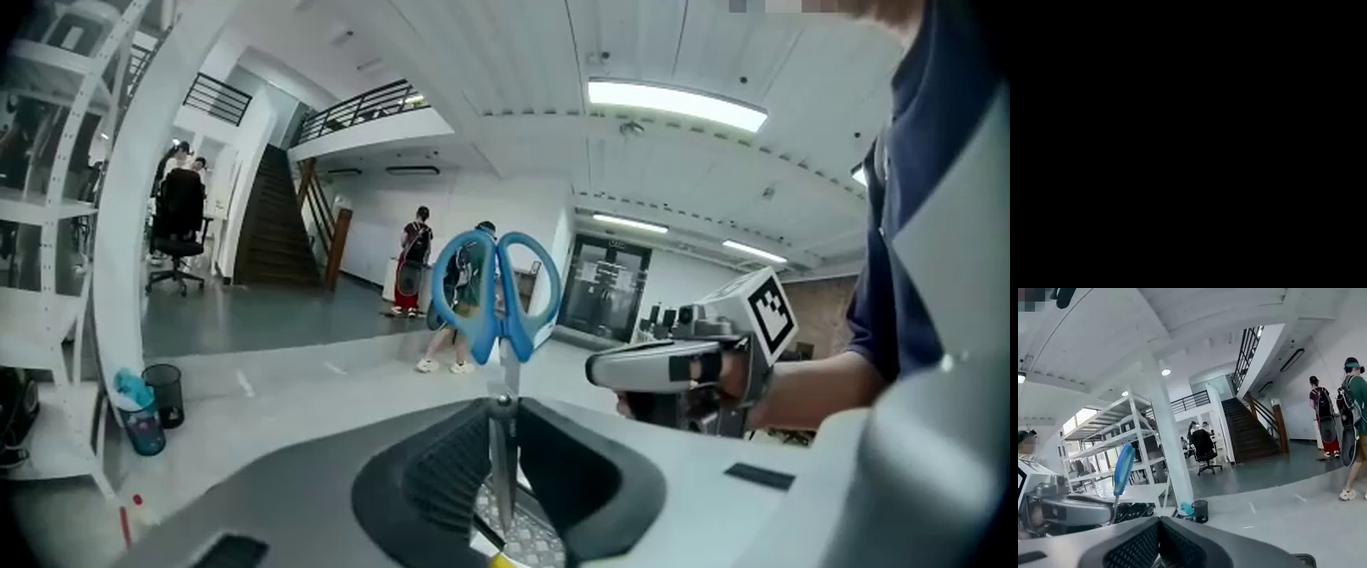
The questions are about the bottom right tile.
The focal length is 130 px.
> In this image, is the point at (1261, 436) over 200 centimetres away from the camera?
yes
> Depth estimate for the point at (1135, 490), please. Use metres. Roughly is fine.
1.70 metres
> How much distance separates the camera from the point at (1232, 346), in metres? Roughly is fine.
6.54 metres
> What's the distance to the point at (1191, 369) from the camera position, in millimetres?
7720 millimetres
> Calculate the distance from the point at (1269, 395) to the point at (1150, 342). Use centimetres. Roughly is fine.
583 centimetres
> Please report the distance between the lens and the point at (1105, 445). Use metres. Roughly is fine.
1.51 metres
